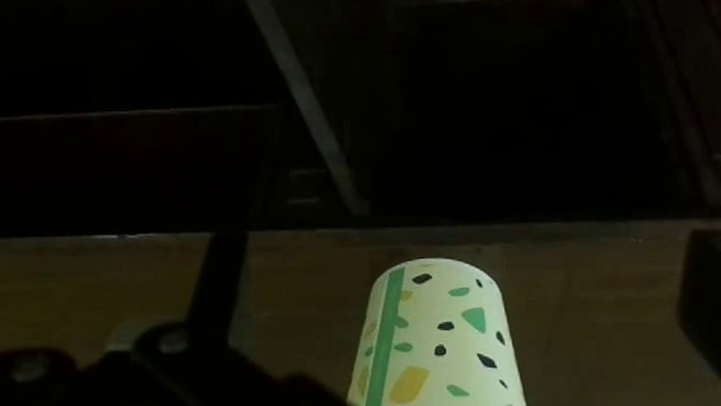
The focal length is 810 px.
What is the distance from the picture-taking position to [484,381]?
306 mm

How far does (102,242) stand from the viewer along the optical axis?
0.365m

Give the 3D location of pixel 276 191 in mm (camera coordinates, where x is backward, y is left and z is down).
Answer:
(-397, 42, -6)

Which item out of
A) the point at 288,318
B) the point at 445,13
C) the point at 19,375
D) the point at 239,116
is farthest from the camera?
the point at 445,13

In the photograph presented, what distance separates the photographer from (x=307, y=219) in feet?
1.194

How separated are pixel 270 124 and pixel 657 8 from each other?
23.7cm

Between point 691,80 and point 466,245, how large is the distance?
0.163 meters

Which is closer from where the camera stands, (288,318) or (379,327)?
(379,327)

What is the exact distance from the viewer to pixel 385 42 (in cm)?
49.3

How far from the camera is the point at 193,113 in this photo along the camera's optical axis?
45.6 centimetres

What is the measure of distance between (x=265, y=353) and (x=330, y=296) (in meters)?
0.061

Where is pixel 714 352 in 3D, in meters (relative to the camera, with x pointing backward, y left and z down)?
(-0.153, -0.065, 0.027)

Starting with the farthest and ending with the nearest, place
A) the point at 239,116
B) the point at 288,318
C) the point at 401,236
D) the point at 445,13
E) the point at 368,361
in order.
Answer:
the point at 445,13 > the point at 239,116 > the point at 288,318 > the point at 401,236 > the point at 368,361

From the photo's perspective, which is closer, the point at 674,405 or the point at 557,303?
the point at 557,303

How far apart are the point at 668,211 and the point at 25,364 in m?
0.295

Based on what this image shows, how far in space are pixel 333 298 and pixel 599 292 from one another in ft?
0.388

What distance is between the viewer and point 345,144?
1.175 feet

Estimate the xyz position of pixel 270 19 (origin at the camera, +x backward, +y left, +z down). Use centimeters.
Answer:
(-30.5, 3.5, -7.1)

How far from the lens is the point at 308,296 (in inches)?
14.87

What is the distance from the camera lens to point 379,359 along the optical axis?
31.7cm

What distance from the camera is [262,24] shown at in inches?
12.08

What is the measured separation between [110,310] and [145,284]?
0.032 meters
